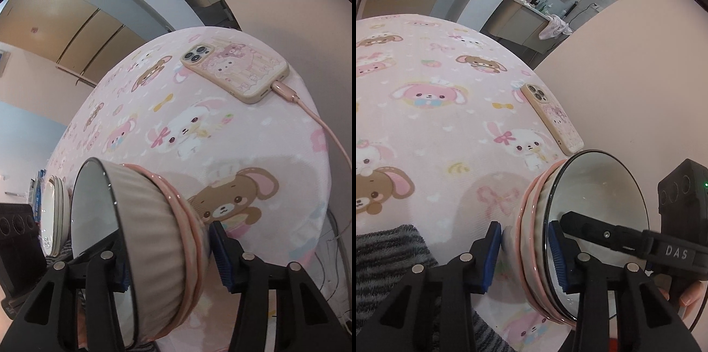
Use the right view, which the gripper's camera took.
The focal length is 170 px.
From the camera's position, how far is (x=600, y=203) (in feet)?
0.462

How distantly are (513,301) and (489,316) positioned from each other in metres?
0.028

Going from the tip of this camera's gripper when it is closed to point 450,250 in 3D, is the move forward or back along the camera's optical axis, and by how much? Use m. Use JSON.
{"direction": "back", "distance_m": 0.022}

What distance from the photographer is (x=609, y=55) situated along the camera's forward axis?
1.055 feet

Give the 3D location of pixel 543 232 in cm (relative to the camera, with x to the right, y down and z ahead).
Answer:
(0.5, 2.5, 7.0)

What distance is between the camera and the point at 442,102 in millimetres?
152

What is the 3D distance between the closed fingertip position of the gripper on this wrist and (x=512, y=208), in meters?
0.033

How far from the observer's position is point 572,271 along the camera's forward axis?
69 millimetres

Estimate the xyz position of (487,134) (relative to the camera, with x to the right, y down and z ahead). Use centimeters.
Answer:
(-4.9, -4.7, 17.5)

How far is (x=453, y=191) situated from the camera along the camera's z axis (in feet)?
0.418

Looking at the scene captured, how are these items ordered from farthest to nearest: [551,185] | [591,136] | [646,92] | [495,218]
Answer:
1. [591,136]
2. [646,92]
3. [495,218]
4. [551,185]

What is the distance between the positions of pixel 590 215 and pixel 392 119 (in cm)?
20.9

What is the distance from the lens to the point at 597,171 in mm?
124

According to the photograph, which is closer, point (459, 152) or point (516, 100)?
point (459, 152)

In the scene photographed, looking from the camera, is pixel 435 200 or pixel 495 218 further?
pixel 495 218

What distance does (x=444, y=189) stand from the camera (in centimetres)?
12.3

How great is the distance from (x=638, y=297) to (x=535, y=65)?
7.588 ft

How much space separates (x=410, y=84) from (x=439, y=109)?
56 millimetres

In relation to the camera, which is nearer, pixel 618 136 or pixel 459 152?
pixel 459 152

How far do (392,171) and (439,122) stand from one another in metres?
0.069

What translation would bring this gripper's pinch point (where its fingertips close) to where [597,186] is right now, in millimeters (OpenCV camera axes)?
(62, -31, 5)

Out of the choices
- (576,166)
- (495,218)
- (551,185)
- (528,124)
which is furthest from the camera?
(528,124)

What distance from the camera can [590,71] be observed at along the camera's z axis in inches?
14.81

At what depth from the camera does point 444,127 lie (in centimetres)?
14.4

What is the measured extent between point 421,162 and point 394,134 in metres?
0.039

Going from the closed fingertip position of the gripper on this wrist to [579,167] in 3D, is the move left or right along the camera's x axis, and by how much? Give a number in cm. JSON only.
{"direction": "right", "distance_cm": 4.1}

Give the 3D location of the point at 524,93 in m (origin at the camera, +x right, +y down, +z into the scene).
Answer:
(-0.012, -0.140, 0.257)
